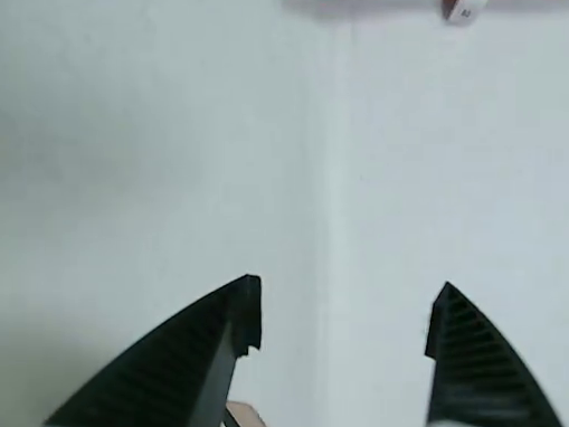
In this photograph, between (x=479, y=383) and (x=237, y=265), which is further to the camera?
(x=237, y=265)

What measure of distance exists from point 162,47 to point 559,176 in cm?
21.0

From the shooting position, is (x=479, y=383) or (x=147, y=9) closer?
(x=479, y=383)

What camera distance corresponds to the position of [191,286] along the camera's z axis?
0.815 feet

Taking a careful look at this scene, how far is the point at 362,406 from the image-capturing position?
260 mm

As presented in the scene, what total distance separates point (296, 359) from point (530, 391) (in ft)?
0.581

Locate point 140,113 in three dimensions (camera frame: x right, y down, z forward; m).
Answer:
(-0.069, -0.048, 0.241)

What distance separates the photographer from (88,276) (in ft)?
0.800

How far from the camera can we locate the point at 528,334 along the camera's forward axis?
0.875 feet

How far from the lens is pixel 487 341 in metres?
0.104

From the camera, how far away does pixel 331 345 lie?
0.257 meters

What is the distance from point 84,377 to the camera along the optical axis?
0.247 m

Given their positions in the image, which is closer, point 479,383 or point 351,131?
point 479,383

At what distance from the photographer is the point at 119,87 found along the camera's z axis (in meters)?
0.240

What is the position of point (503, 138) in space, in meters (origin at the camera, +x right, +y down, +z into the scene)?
(0.112, -0.039, 0.258)

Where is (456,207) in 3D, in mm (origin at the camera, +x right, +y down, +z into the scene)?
(88, -3, 258)

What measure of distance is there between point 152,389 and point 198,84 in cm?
17.9

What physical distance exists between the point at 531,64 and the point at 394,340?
15.7cm

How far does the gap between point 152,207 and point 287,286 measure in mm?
77

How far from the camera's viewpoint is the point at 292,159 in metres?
0.249

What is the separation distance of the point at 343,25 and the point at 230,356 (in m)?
0.186
